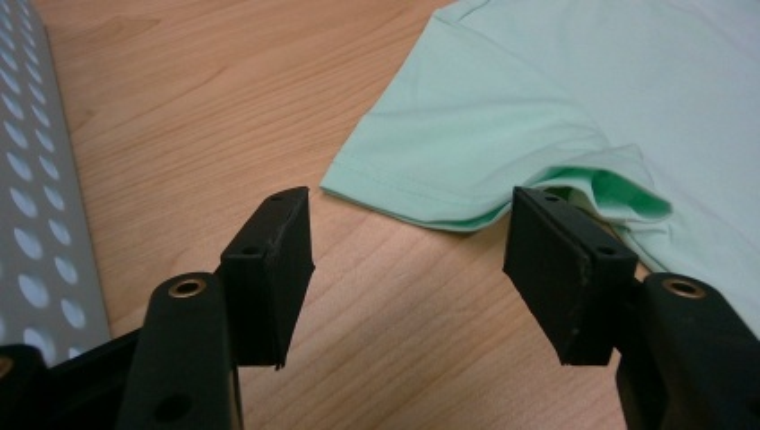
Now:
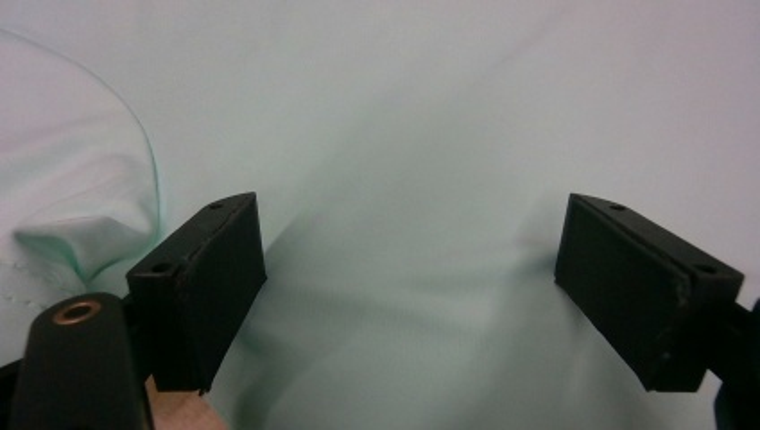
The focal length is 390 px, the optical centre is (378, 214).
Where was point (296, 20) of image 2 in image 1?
out of view
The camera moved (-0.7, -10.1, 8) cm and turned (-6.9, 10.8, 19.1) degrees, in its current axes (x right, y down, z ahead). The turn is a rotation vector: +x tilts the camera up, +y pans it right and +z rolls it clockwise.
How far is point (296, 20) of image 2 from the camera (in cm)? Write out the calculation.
Same point in image 1: out of view, so can't triangulate
Depth ≈ 15.0 cm
